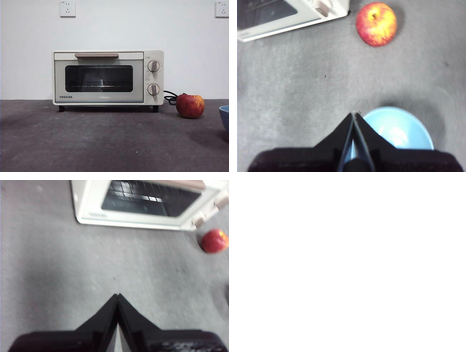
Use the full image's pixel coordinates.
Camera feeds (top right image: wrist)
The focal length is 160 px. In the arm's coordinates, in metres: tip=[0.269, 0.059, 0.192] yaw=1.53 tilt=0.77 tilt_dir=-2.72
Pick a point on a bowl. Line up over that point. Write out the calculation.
Bowl: pixel (398, 129)
Spot straight below the gripper: (391, 127)
Error right in the image ≈ 0.010 m
Error up in the image ≈ -0.005 m
Image right, in the arm's axes = (cos(yaw), sin(yaw)) = (cos(1.53), sin(1.53)) = (0.041, 0.999)
Image up, in the arm's axes = (-sin(yaw), cos(yaw)) = (-0.999, 0.041)
Move = error right × image right + error up × image up = 0.010 × (0.041, 0.999) + (-0.005) × (-0.999, 0.041) = (0.005, 0.010) m
Target = tip + move = (0.269, 0.059) + (0.005, 0.010) = (0.274, 0.069) m
Distance to move = √(0.005² + 0.010²) = 0.011 m
Lined up to begin with (within 0.02 m)? 0.011 < 0.02, so yes
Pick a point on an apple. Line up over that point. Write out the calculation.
Apple: pixel (375, 23)
Spot straight below the gripper: (391, 127)
Error right in the image ≈ -0.008 m
Error up in the image ≈ 0.173 m
Image right, in the arm's axes = (cos(yaw), sin(yaw)) = (cos(1.53), sin(1.53)) = (0.041, 0.999)
Image up, in the arm's axes = (-sin(yaw), cos(yaw)) = (-0.999, 0.041)
Move = error right × image right + error up × image up = -0.008 × (0.041, 0.999) + 0.173 × (-0.999, 0.041) = (-0.173, -0.001) m
Target = tip + move = (0.269, 0.059) + (-0.173, -0.001) = (0.096, 0.058) m
Distance to move = √((-0.173)² + (-0.001)²) = 0.173 m
Lined up to begin with (within 0.02 m)? 0.173 ≥ 0.02, so no
